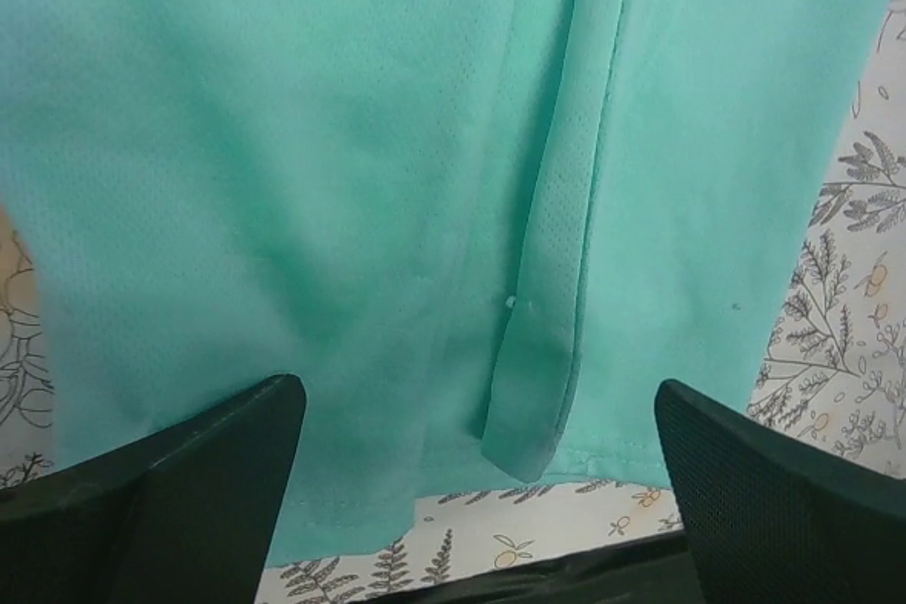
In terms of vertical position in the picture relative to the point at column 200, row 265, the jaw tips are further down.
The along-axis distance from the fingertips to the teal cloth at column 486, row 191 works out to 0.047 metres.
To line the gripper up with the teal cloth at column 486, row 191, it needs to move 0.003 metres to the right.
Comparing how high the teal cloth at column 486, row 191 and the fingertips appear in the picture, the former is higher.
